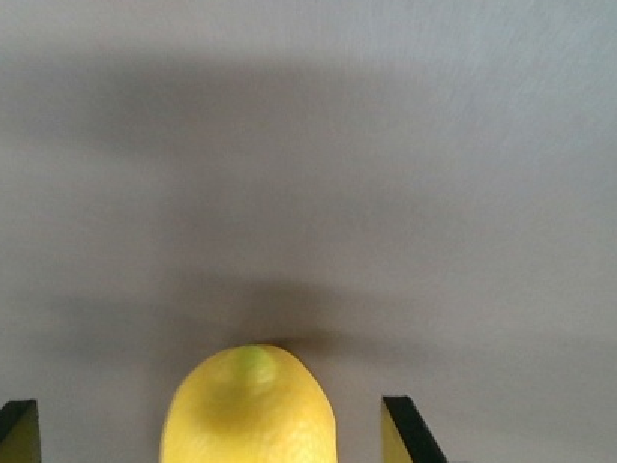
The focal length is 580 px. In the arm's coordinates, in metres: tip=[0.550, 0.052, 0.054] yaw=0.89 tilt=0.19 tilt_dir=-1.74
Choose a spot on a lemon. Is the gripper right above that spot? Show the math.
Lemon: pixel (248, 450)
Where the gripper would land: (236, 341)
Error right in the image ≈ 0.008 m
Error up in the image ≈ -0.022 m
Image right, in the arm's axes = (cos(yaw), sin(yaw)) = (cos(0.89), sin(0.89)) = (0.629, 0.777)
Image up, in the arm's axes = (-sin(yaw), cos(yaw)) = (-0.777, 0.629)
Move = error right * image right + error up * image up = 0.008 * (0.629, 0.777) + (-0.022) * (-0.777, 0.629) = (0.022, -0.008) m
Target = tip + move = (0.550, 0.052) + (0.022, -0.008) = (0.572, 0.044) m
Length of the move = sqrt(0.022^2 + (-0.008)^2) = 0.023 m
Lined up (within 0.02 m)? 0.023 >= 0.02, so no
